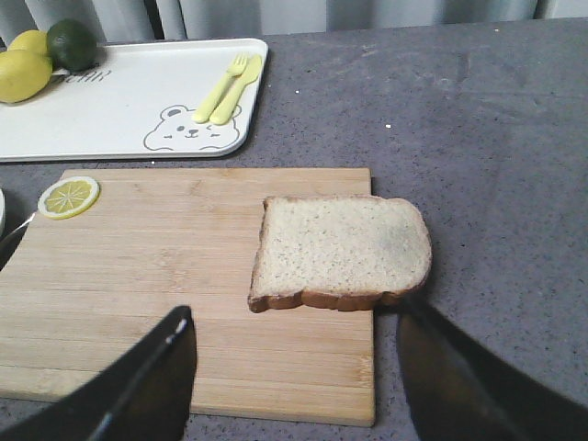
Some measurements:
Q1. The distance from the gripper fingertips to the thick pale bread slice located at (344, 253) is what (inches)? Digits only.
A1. 9.7

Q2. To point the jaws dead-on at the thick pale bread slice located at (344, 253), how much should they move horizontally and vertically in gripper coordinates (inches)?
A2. right 1.5; down 3.4

